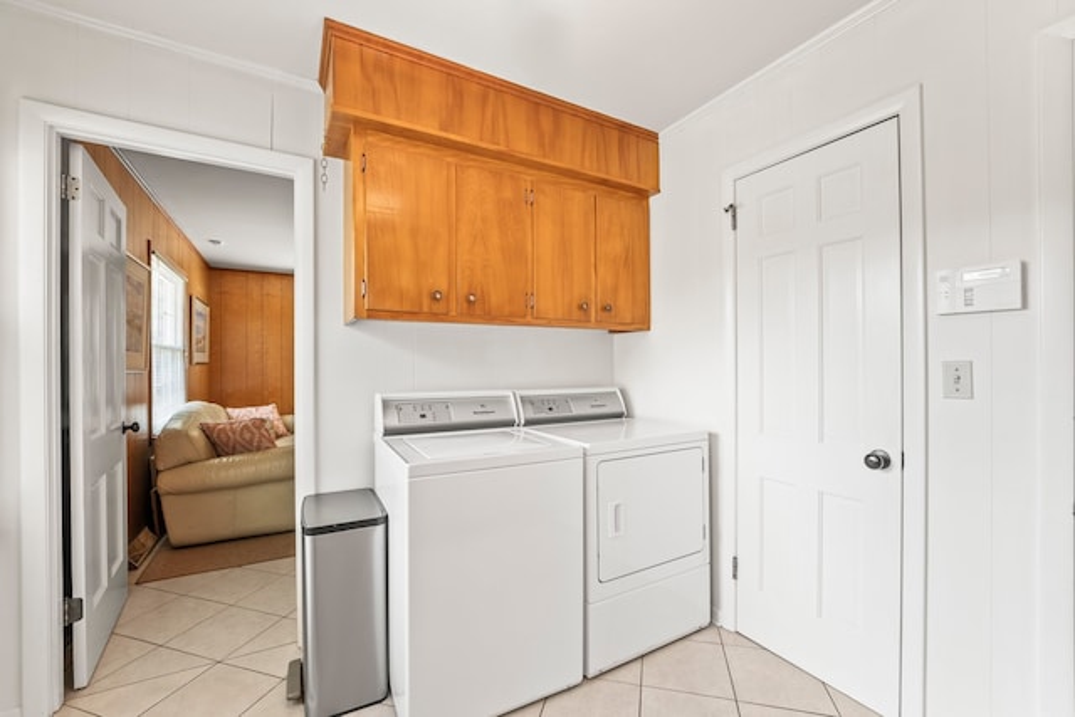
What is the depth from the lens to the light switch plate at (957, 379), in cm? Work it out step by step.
Edge pixels: (957, 360), (957, 399)
Actual size across the line of sight ~ 11.8 cm
Size in the image = 399 - 360 = 39 px
Focal length ~ 480 px
Distance = focal length * actual size / size in the image = 480 * 11.8 / 39 = 145.2 cm
